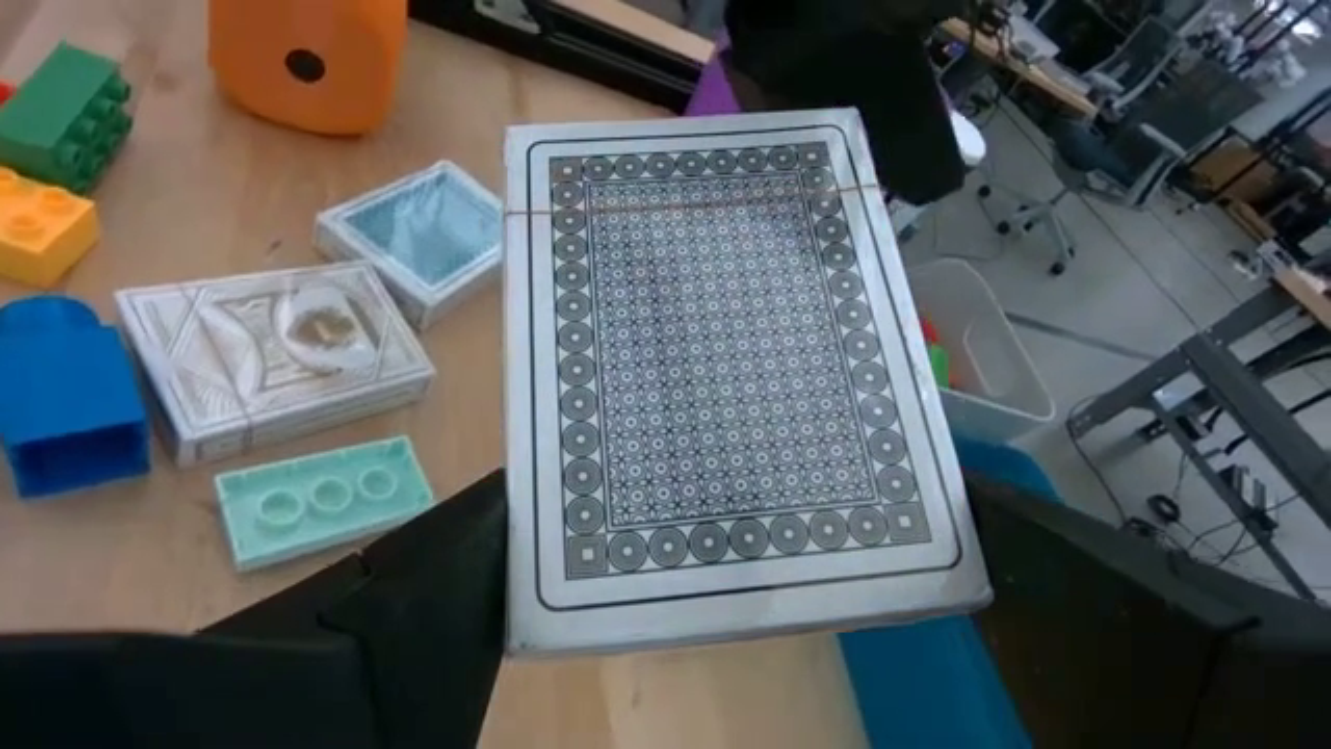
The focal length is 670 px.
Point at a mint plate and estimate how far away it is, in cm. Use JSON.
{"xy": [323, 500], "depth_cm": 22.7}
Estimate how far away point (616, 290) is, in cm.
10.9
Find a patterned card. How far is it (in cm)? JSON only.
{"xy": [716, 365], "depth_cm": 10.4}
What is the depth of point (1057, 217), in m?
3.72
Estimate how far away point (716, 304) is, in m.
0.11
